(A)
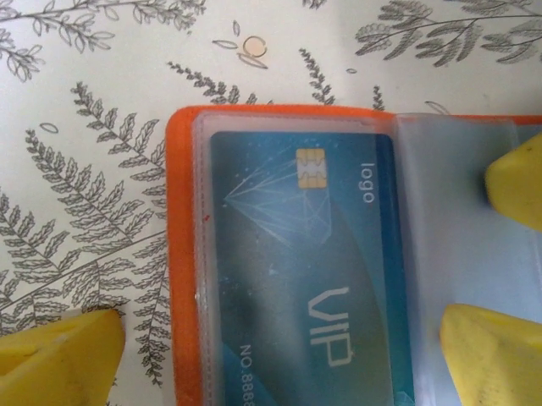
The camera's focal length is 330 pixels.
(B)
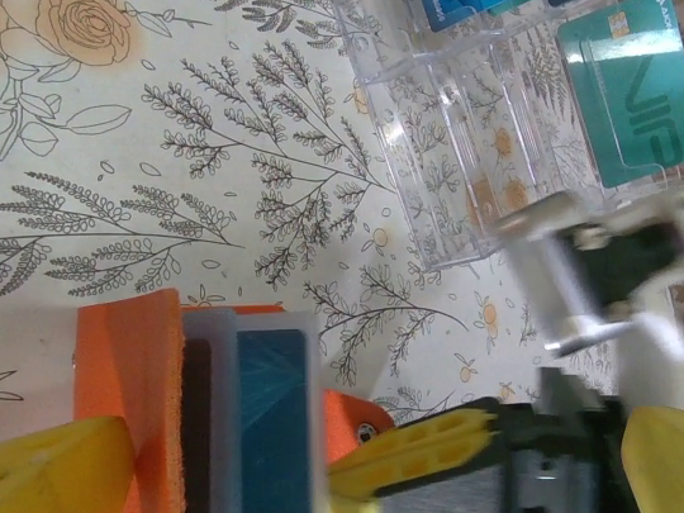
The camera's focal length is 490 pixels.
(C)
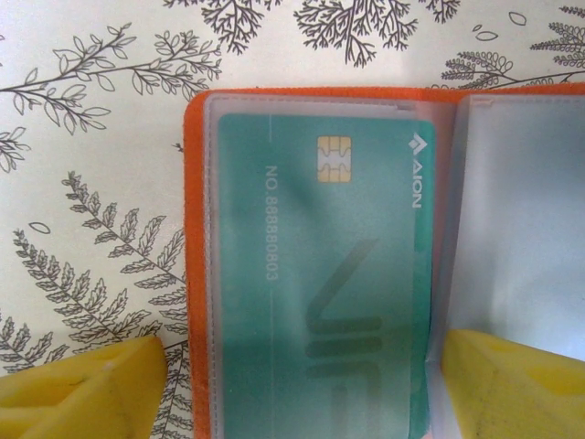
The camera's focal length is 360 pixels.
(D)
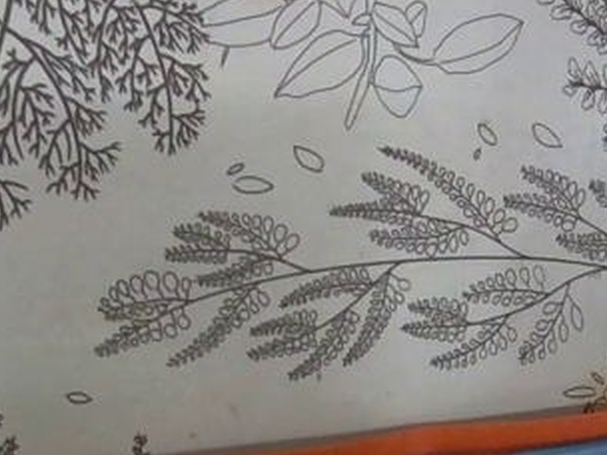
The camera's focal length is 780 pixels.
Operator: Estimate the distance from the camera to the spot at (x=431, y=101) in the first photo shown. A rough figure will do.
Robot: Approximately 116 millimeters
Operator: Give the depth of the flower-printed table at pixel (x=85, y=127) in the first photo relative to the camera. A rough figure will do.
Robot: Approximately 99 millimeters
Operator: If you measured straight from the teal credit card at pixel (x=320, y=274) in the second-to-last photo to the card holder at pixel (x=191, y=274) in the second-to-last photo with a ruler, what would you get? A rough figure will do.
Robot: Approximately 32 millimeters
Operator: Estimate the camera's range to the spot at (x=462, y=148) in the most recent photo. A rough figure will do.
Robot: Approximately 134 millimeters
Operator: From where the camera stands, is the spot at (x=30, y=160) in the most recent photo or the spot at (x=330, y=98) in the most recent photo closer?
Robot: The spot at (x=30, y=160) in the most recent photo
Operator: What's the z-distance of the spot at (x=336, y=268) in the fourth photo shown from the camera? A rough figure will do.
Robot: Approximately 121 millimeters
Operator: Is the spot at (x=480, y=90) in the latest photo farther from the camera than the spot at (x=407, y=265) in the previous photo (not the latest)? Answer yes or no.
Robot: Yes
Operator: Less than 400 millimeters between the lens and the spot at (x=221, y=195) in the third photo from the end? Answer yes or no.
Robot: Yes
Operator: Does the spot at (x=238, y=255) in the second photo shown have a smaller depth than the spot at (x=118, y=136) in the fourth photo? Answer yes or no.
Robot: No
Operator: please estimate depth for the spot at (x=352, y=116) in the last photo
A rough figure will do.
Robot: Approximately 125 millimeters
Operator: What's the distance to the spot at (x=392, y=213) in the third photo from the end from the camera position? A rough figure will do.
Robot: Approximately 241 millimeters
